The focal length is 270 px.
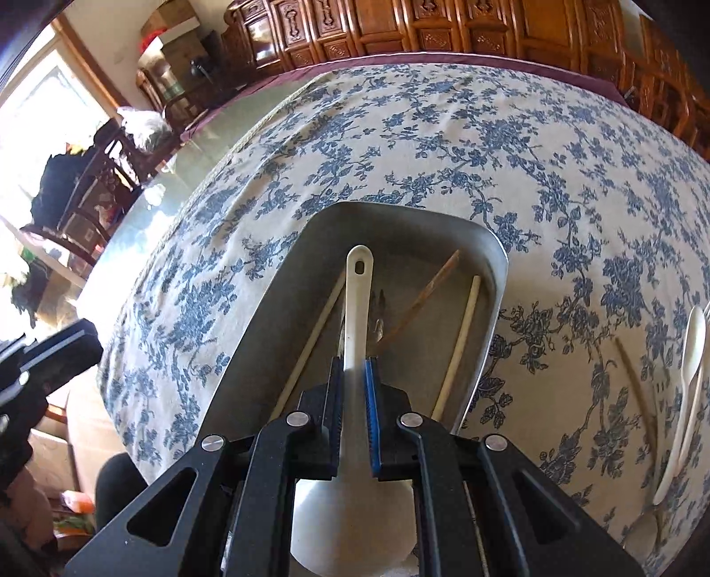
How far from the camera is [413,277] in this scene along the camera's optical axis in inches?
7.30

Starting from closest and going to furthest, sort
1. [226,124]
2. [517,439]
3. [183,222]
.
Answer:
[517,439] < [183,222] < [226,124]

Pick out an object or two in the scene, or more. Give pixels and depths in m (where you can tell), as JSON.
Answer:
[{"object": "white plastic spoon", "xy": [692, 355]}, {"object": "white ladle-like spoon", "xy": [358, 292], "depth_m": 0.148}, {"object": "metal tray", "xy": [493, 266], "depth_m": 0.139}, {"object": "chopstick", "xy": [639, 391]}]

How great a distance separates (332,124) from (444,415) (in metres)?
0.378

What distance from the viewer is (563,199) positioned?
7.02 inches

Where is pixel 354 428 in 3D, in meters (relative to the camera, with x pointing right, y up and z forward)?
(0.000, -0.057, 0.111)

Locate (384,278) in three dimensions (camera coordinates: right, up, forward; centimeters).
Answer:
(2.1, 1.5, 19.2)

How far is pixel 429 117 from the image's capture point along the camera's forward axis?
0.914ft

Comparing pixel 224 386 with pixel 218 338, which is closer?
pixel 224 386

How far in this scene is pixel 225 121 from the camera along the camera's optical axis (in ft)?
1.767

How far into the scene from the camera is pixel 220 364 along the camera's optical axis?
20.6cm

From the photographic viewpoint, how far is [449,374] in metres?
0.149

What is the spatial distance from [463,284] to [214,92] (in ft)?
5.926

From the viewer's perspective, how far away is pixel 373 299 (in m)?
0.184

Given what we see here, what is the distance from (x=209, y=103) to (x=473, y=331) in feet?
5.931

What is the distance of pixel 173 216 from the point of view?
0.365 m

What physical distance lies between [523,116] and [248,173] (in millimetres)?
383

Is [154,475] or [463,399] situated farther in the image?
[154,475]
